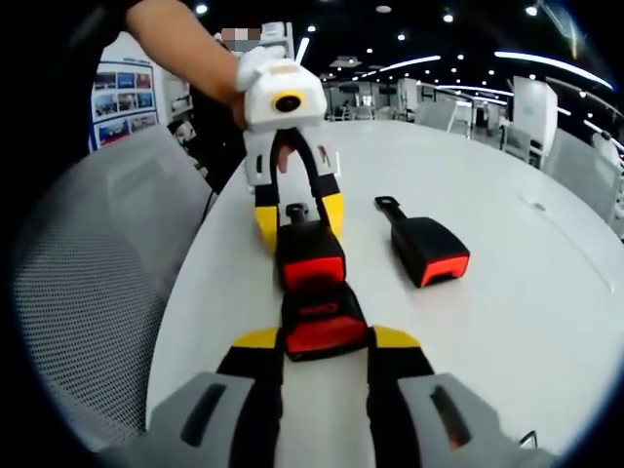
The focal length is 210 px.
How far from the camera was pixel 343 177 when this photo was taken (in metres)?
0.353

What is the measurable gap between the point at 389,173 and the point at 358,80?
660.9 centimetres

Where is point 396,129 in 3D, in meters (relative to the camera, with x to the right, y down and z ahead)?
(0.413, -0.591, 0.941)

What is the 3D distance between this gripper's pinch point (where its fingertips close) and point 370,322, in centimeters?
3.2

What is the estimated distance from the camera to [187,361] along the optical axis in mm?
109

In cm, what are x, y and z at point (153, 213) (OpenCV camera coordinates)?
(-21.8, -3.4, 20.4)

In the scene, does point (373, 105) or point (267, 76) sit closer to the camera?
point (267, 76)

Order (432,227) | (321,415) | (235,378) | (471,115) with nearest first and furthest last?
(235,378) → (321,415) → (432,227) → (471,115)

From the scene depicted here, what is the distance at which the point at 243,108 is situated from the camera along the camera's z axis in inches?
7.22

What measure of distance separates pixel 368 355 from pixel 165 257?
0.807 ft

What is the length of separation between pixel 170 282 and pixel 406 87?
675.5cm

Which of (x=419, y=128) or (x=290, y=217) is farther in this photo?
(x=419, y=128)

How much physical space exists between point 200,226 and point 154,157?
14.2 cm

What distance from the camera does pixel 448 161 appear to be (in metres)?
0.431

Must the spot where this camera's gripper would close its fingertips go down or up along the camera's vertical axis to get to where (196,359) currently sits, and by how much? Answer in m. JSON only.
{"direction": "down", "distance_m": 0.026}

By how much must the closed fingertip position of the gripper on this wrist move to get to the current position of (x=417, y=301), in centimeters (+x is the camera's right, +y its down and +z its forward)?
(7.0, -1.4, 1.3)

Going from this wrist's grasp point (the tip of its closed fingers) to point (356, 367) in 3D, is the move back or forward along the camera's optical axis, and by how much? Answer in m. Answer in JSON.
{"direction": "back", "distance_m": 0.019}

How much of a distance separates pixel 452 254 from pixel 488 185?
12.90 inches

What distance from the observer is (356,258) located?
0.185 meters

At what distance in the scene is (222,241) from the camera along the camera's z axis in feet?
0.754

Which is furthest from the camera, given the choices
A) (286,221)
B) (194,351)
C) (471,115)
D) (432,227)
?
(471,115)

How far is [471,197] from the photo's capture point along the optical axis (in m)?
0.266

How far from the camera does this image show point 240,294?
16.1 centimetres

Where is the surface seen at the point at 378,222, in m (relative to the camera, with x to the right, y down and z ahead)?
(0.068, -0.019, 0.229)

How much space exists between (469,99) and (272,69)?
23.818ft

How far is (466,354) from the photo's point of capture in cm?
9.5

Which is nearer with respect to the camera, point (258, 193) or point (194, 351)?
point (194, 351)
